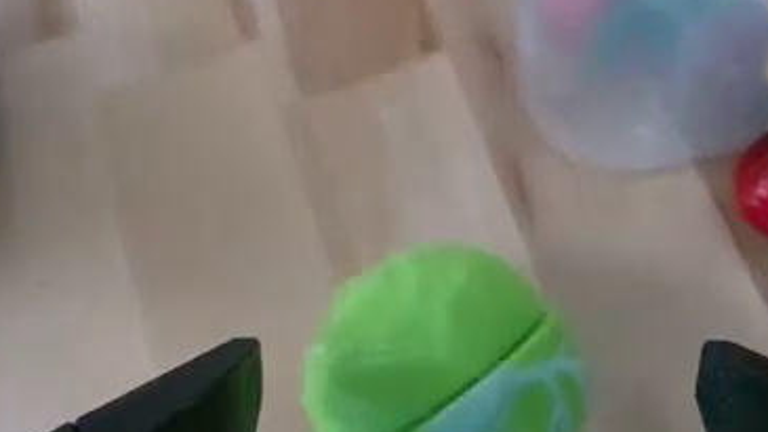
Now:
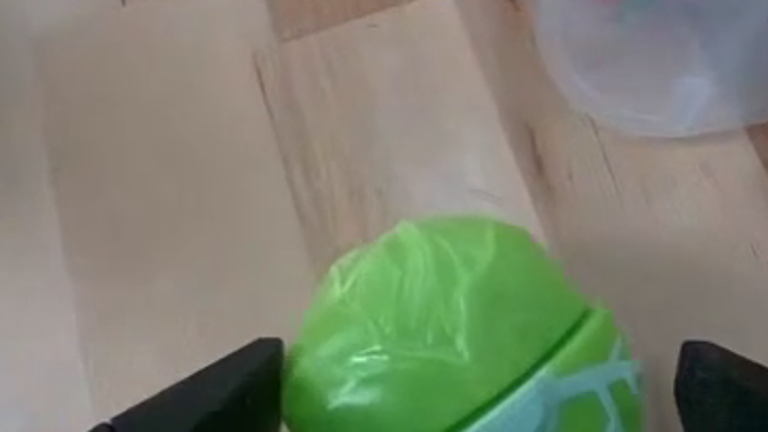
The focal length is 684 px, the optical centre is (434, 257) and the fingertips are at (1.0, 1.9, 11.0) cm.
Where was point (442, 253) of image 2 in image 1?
[426, 277]
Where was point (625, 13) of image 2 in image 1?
[590, 72]
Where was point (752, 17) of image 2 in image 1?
[693, 74]
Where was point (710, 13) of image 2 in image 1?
[660, 71]
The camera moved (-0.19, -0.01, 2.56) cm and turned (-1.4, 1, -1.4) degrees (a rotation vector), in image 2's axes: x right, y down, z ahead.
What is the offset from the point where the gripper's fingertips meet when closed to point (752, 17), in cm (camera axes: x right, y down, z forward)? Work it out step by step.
Same point in image 1: (693, 74)
Lens distortion: small
Corrected for the turn = (693, 74) rotated by (1.4, -1, 1.4) degrees = (686, 63)
Parallax in x = 686 - 752 = -66 px
Pixels from centre = 686 - 434 = 252 px
Depth = (focal length × move right - pixels from centre × move ahead) / parallax = (684 × (-0.19) - 252 × 2.56) / (-66) = (-129.96 - 645.12) / (-66) = -775.08 / (-66) = 11.7 cm
Right of the camera = (x - centre x) × depth / focal length = (752 - 434) × 11.7 / 684 = 5.4 cm
Down from the camera = (y - centre y) × depth / focal length = (17 - 257) × 11.7 / 684 = -4.1 cm
Offset = (right, down, depth) - fingertips = (5.4, -4.1, 11.7) - (1.0, 1.9, 11.0) = (4.4, -6.0, 0.7) cm
Between the fingers? no
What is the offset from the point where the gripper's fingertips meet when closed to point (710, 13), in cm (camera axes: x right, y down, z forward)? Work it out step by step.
Same point in image 1: (660, 71)
Lens distortion: small
Corrected for the turn = (660, 71) rotated by (1.4, -1, 1.4) degrees = (653, 59)
Parallax in x = 653 - 710 = -57 px
Pixels from centre = 653 - 434 = 219 px
Depth = (focal length × move right - pixels from centre × move ahead) / parallax = (684 × (-0.19) - 219 × 2.56) / (-57) = (-129.96 - 560.64) / (-57) = -690.6 / (-57) = 12.1 cm
Right of the camera = (x - centre x) × depth / focal length = (710 - 434) × 12.1 / 684 = 4.9 cm
Down from the camera = (y - centre y) × depth / focal length = (13 - 257) × 12.1 / 684 = -4.3 cm
Offset = (right, down, depth) - fingertips = (4.9, -4.3, 12.1) - (1.0, 1.9, 11.0) = (3.9, -6.2, 1.1) cm
Between the fingers? no
